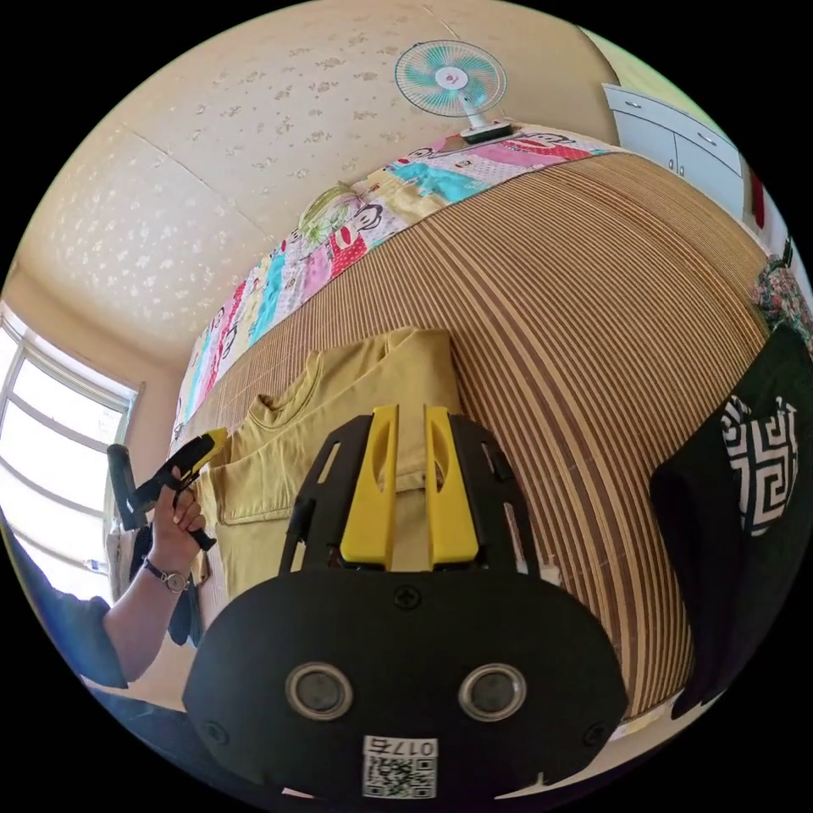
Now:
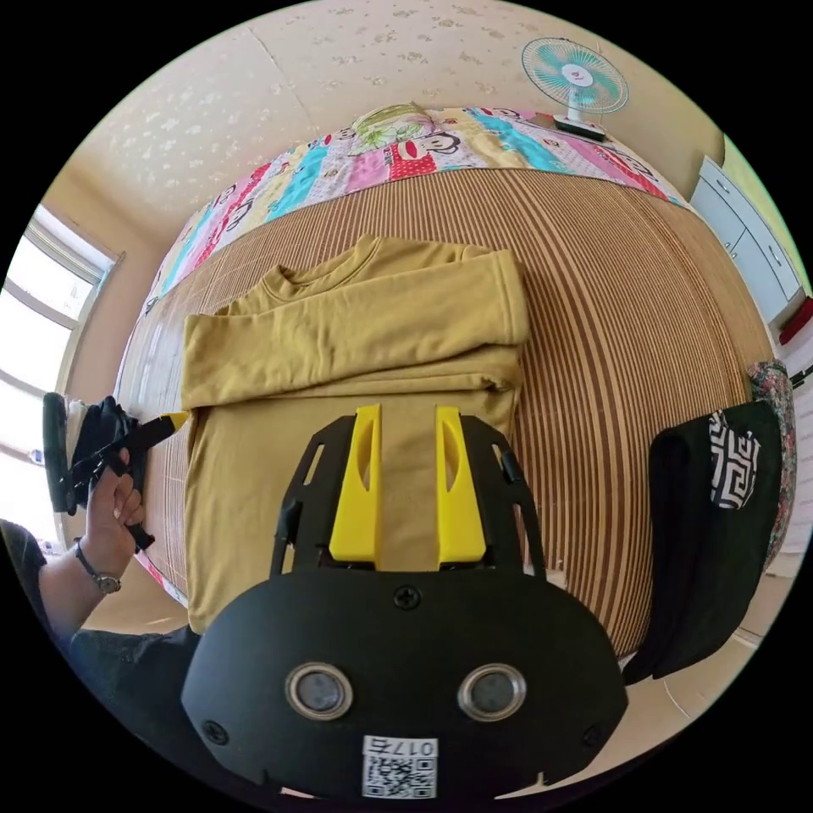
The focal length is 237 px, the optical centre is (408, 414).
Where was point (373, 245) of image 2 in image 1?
[318, 362]
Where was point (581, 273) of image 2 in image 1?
[515, 304]
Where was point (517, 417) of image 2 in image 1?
hidden
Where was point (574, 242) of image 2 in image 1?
[501, 269]
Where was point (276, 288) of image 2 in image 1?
[261, 417]
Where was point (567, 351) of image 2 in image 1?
[515, 409]
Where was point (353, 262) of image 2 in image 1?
[308, 382]
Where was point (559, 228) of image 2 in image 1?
[482, 260]
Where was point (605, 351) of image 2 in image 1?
[563, 388]
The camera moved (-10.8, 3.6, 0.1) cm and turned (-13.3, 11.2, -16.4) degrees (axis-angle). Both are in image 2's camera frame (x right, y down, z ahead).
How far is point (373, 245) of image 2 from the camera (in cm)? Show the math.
In image 1: (318, 362)
Lens distortion: too large to triangulate
Estimated depth ≈ 27.1 cm
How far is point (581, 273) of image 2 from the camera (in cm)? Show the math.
In image 1: (515, 304)
Lens distortion: too large to triangulate
Estimated depth ≈ 22.4 cm
